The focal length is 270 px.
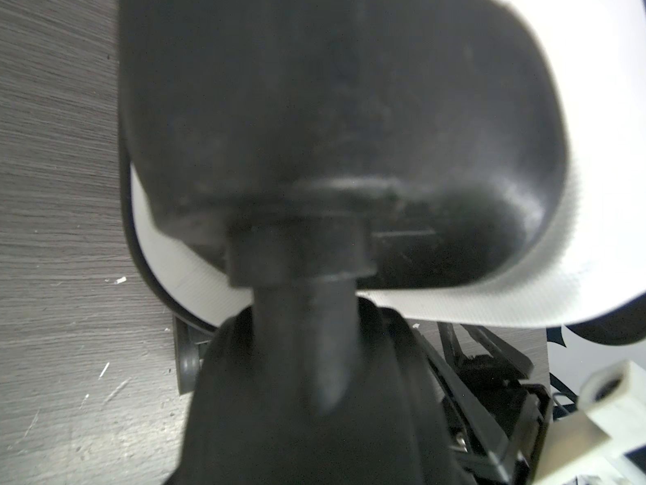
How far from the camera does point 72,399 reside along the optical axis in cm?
17.7

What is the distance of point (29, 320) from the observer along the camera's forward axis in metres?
0.17

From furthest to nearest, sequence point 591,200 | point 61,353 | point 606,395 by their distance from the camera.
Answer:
point 61,353, point 606,395, point 591,200

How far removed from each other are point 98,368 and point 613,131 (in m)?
0.27

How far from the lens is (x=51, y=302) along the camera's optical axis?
174 millimetres

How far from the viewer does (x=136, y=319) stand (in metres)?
0.20

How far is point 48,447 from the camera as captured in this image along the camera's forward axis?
170 millimetres

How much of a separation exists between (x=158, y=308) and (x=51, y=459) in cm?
9.9

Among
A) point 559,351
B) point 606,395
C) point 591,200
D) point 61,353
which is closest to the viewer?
point 591,200

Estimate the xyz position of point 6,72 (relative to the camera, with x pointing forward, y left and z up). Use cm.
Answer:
(16.7, 20.7, 10.3)

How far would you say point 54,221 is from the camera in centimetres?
17.6

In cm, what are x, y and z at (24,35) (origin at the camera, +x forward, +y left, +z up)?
(17.3, 20.2, 13.1)

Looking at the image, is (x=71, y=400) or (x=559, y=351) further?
(x=559, y=351)

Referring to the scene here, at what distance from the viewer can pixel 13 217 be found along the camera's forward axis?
0.17 m

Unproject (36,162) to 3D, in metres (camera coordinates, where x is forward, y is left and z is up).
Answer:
(0.173, 0.191, 0.050)

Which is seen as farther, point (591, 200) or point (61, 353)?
point (61, 353)

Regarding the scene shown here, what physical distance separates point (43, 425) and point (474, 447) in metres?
0.24

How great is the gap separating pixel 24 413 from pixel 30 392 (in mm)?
11

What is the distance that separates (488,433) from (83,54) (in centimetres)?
30.1

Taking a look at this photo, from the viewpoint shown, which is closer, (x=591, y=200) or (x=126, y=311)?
(x=591, y=200)

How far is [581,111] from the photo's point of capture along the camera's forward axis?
57 millimetres

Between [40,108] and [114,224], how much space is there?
84 mm

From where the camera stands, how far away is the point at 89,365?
0.599ft
